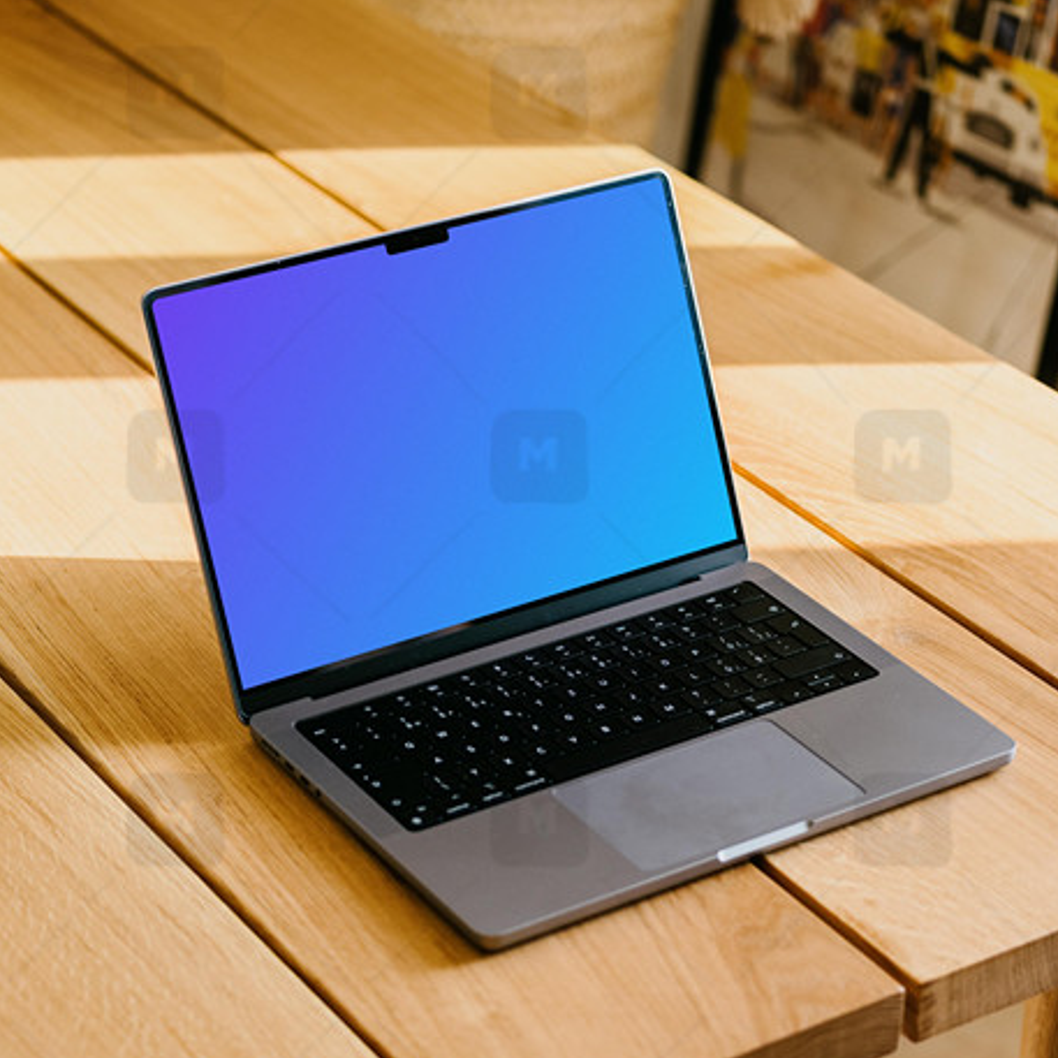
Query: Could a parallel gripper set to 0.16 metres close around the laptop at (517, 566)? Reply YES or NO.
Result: NO
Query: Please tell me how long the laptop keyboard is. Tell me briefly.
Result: About 0.26 metres.
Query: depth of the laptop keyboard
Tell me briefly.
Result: The laptop keyboard sits about 2.13 metres away.
